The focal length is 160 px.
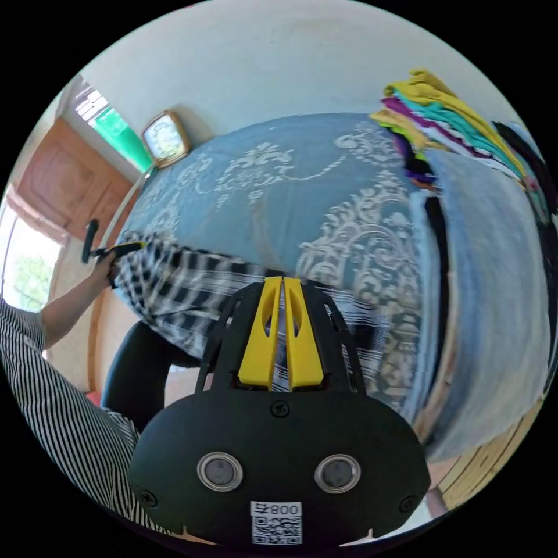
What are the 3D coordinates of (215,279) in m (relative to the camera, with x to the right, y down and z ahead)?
(-0.110, -0.009, 0.263)

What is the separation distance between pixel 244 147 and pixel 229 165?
0.102 m

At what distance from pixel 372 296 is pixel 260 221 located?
9.02 inches

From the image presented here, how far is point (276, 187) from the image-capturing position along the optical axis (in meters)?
0.312

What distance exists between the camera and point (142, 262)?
380 mm

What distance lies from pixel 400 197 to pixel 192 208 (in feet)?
1.617

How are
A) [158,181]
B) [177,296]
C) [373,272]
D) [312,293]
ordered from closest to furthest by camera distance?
[312,293] < [373,272] < [177,296] < [158,181]

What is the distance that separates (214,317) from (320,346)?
8.33 inches

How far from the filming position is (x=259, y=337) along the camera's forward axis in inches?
2.95

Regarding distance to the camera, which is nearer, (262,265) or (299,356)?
(299,356)

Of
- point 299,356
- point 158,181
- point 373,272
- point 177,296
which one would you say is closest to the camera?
point 299,356

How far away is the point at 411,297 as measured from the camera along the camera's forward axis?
6.85 inches

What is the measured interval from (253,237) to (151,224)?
461 millimetres

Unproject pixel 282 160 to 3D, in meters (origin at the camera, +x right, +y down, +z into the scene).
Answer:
(0.006, -0.309, 0.341)

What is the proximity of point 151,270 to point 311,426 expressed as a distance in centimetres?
47.2

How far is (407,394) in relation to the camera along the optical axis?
134 millimetres

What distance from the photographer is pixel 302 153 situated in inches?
13.03

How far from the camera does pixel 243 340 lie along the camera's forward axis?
7.2 centimetres

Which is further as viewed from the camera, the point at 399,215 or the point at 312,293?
the point at 399,215

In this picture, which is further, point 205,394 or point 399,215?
point 399,215

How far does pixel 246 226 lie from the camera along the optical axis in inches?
11.71

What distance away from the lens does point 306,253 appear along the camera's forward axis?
24.1cm

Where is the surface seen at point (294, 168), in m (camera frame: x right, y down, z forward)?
(0.033, -0.265, 0.317)
